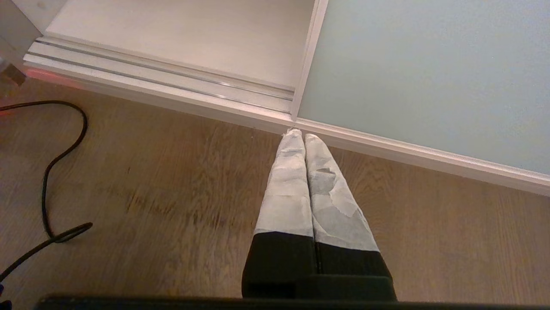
Prompt: distance camera point [121, 264]
I need it in inches. Reply in plain English.
Response: The estimated depth of point [121, 264] from the camera is 26 inches.

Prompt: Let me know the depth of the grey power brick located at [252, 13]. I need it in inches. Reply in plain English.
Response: I don't see a grey power brick.

Prompt: How far off is point [477, 124] from point [67, 44] in inches? Reply in plain English.
Response: The direct distance between point [67, 44] and point [477, 124] works out to 43 inches.

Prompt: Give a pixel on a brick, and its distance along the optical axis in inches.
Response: I'd need a view that shows the brick, and this one doesn't.

